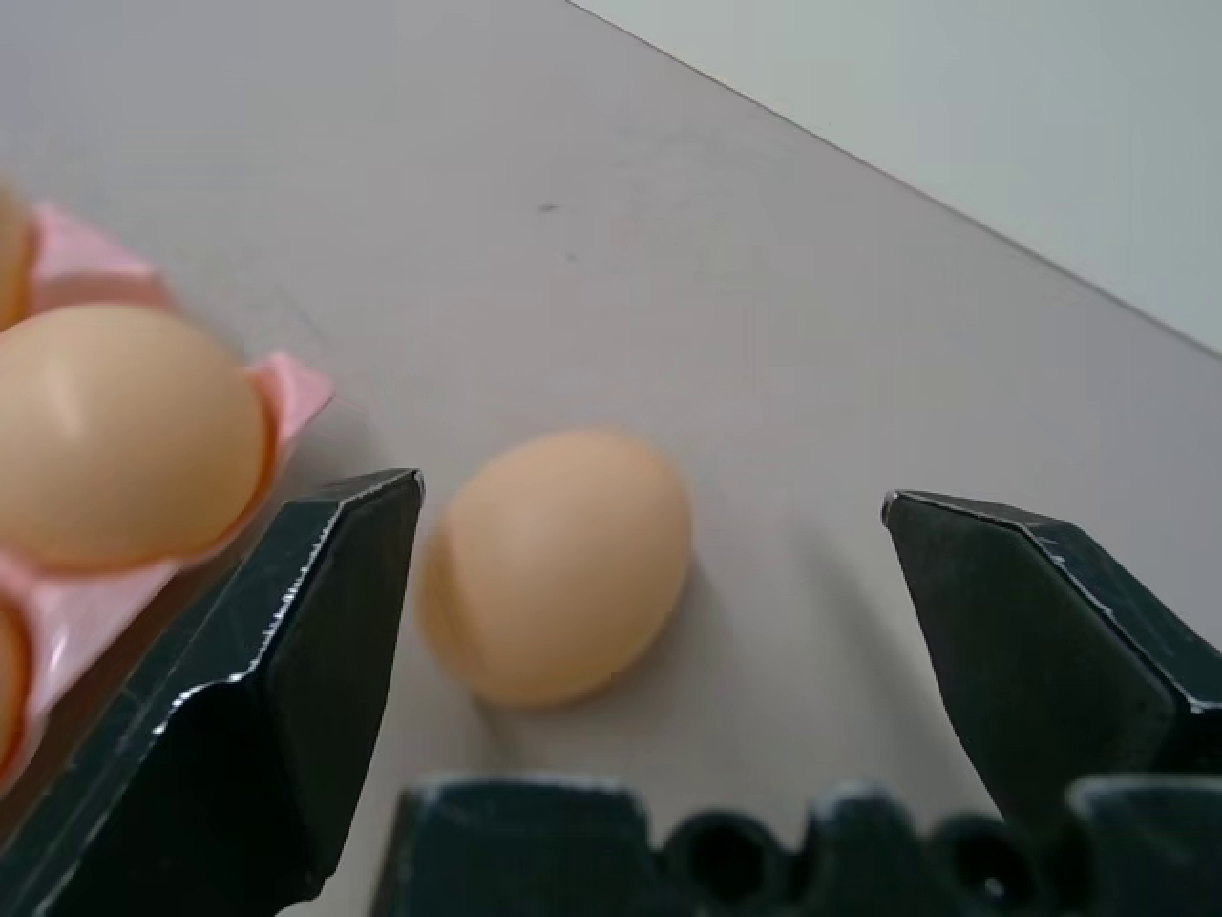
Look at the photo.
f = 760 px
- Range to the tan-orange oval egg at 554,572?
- Around 102 millimeters.
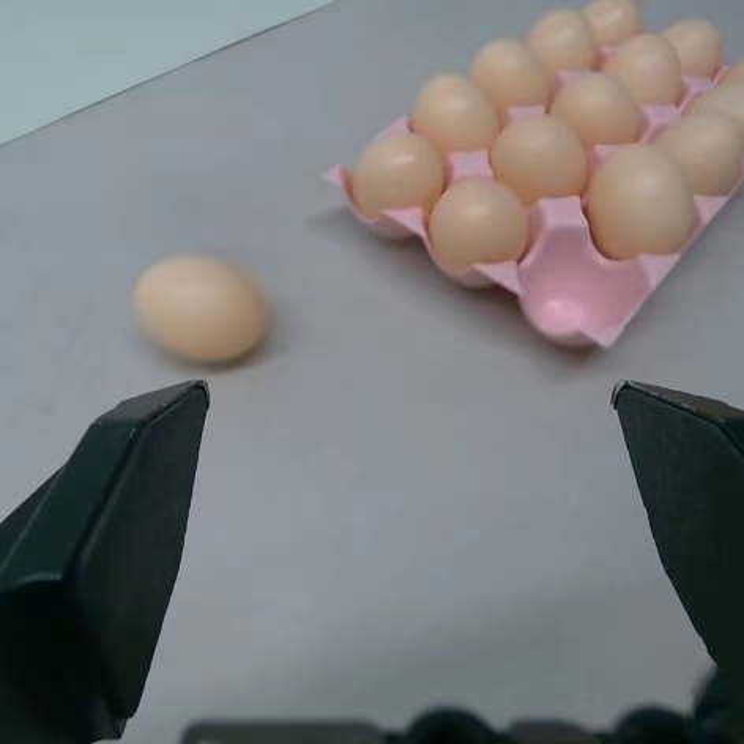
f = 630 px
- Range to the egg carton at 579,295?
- Around 249 millimeters.
